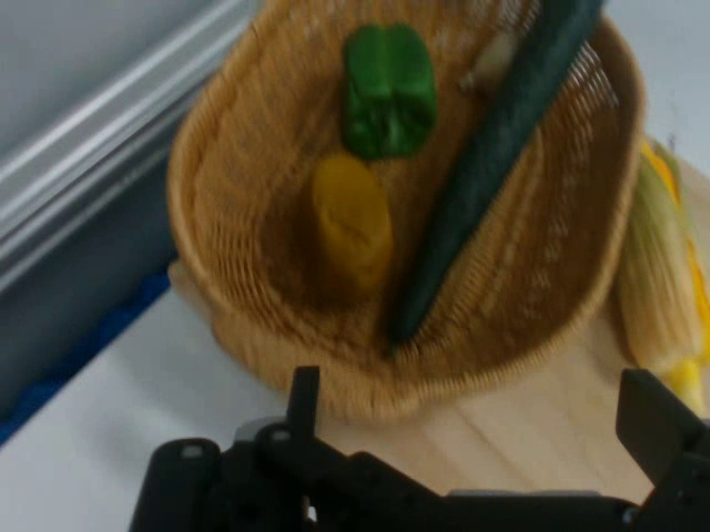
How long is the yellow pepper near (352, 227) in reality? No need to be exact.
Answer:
9 cm.
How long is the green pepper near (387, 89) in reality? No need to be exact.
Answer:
9 cm.
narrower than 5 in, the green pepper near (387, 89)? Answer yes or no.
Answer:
Yes.
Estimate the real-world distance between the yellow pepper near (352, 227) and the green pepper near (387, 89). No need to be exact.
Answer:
11 cm.
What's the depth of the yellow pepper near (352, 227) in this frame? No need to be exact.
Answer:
39 cm.
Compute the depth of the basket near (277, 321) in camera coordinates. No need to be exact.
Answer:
42 cm.
